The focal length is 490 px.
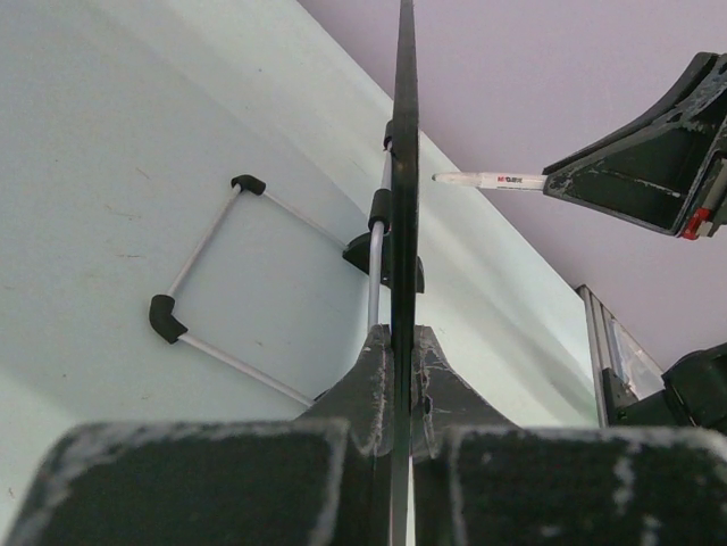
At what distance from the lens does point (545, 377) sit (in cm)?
51.2

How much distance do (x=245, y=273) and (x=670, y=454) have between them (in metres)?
0.305

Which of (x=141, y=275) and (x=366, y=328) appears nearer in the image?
(x=141, y=275)

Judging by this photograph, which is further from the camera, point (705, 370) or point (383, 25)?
point (383, 25)

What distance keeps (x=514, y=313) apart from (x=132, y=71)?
1.421 feet

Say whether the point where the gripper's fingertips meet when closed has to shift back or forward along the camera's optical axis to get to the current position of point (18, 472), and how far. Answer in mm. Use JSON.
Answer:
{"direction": "forward", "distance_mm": 40}

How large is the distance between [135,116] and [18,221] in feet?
0.407

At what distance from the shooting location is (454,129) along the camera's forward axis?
0.735 meters

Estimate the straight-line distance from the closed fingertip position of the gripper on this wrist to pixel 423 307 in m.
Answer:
0.287

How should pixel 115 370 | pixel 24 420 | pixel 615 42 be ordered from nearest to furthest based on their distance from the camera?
pixel 24 420 < pixel 115 370 < pixel 615 42

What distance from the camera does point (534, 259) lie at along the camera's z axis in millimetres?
718

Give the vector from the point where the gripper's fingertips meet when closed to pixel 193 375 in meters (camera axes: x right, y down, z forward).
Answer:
(-0.098, 0.032, 0.106)

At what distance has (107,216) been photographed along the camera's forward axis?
0.279 metres

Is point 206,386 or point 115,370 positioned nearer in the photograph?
point 115,370

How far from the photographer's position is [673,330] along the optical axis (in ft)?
2.582

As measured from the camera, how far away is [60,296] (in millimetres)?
237

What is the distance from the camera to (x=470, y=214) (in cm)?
65.6

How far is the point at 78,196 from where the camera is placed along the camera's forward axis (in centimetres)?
27.6

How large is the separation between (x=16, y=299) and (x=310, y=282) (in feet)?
0.562

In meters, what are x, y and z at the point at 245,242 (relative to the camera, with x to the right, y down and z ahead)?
(-0.078, -0.020, 0.337)

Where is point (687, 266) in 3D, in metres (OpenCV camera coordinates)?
(0.518, -0.010, 0.729)

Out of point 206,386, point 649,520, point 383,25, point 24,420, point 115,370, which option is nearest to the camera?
point 649,520

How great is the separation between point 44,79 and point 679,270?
0.825 meters

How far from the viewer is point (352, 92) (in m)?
0.627

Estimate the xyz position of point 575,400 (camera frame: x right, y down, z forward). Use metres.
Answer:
(0.237, 0.143, 0.524)

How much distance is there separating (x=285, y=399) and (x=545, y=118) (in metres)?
0.591

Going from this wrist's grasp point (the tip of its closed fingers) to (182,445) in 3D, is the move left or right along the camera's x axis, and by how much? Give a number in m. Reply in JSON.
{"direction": "left", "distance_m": 0.026}
